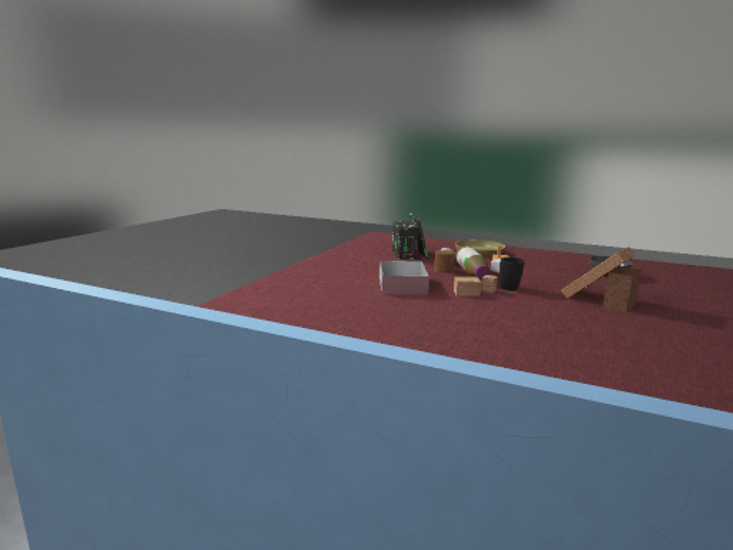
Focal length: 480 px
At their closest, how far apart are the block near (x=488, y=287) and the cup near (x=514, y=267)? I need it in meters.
0.015 meters.
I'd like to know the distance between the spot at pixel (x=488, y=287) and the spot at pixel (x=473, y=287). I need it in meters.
0.042 meters.
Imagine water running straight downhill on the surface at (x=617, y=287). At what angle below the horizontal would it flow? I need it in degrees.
90 degrees.
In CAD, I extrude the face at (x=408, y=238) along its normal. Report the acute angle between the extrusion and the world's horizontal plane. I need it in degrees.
0 degrees.
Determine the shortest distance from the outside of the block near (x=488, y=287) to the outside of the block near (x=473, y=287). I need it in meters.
0.010 meters.
